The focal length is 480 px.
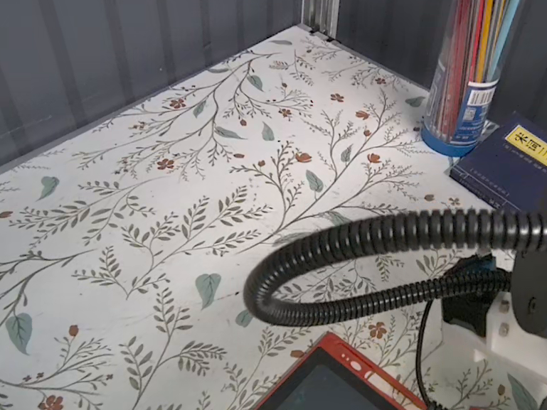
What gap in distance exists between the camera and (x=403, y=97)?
1.918 ft

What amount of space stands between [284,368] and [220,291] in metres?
0.079

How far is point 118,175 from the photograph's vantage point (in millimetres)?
470

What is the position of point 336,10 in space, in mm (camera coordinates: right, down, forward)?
(100, -266, 726)

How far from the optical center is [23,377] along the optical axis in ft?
1.112

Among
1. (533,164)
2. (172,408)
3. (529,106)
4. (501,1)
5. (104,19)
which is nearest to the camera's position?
(172,408)

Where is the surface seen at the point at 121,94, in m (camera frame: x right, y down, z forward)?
(-0.148, -0.105, 0.569)

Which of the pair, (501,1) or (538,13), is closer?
(501,1)

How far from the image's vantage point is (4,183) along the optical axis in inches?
18.09

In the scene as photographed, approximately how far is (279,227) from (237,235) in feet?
0.118

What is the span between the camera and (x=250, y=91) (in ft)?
1.887

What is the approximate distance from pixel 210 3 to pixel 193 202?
0.861ft

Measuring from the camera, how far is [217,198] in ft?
1.489

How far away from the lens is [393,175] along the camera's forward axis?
484 millimetres

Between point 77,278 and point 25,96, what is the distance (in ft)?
0.610

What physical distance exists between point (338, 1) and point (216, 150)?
1.150ft

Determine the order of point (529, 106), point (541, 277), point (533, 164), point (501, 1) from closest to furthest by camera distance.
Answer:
point (541, 277), point (501, 1), point (533, 164), point (529, 106)

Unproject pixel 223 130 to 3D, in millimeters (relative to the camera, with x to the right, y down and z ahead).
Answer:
(-43, -69, 523)

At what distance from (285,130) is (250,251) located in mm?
164

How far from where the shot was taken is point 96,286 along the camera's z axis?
388mm

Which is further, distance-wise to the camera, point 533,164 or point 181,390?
point 533,164

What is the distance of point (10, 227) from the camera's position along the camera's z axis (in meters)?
0.427

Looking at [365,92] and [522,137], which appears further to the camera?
[365,92]
